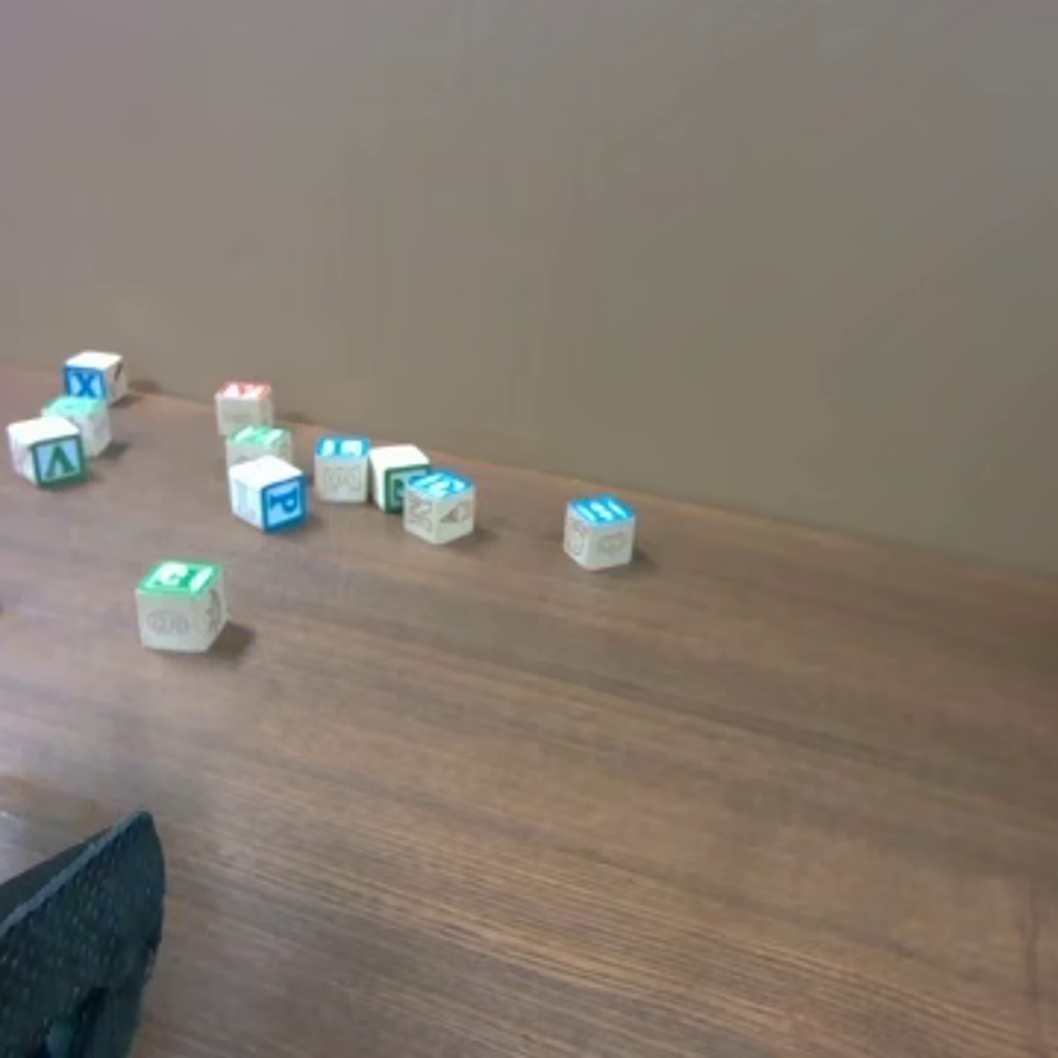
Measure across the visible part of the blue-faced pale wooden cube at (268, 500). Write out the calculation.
Actual size: about 4.0 cm
Edges: (263, 460), (272, 530)
Apparent size = sqrt((272 - 263)^2 + (530 - 460)^2) = 71 px
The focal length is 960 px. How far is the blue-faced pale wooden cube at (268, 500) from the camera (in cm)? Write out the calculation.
Distance from the camera = focal length * actual size / apparent size = 960 * 4.0 / 71 = 54.1 cm
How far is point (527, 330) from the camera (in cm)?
63.3
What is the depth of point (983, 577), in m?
0.591
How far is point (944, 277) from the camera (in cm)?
55.2
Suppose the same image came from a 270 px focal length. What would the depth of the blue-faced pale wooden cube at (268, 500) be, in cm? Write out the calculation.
Distance from the camera = focal length * actual size / apparent size = 270 * 4.0 / 71 = 15.2 cm
